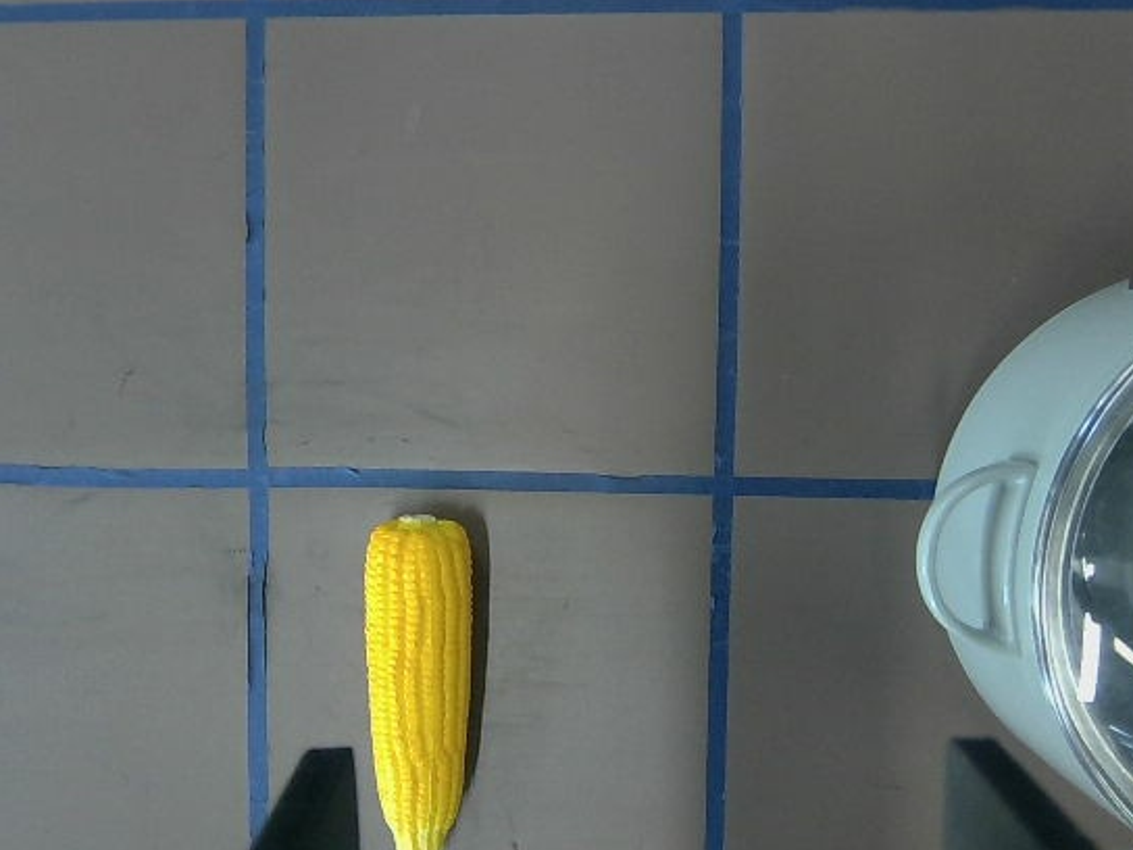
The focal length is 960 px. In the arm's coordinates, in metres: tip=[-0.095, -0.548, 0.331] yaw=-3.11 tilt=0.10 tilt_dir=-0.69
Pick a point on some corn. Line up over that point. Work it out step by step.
Corn: at (419, 688)
Spot straight below the gripper: (640, 505)
Offset right in the picture ~ -0.105 m
Offset up in the picture ~ -0.082 m
Picture right, in the arm's axes = (cos(yaw), sin(yaw)) = (cos(-3.11), sin(-3.11)) = (-1.000, -0.032)
Picture up, in the arm's axes = (-sin(yaw), cos(yaw)) = (0.032, -1.000)
Move = offset right * picture right + offset up * picture up = -0.105 * (-1.000, -0.032) + (-0.082) * (0.032, -1.000) = (0.102, 0.085) m
Goal = tip + move = (-0.095, -0.548) + (0.102, 0.085) = (0.007, -0.463) m
Length of the move = sqrt(0.102**2 + 0.085**2) = 0.133 m
Lined up already (within 0.02 m)? 0.133 >= 0.02, so no
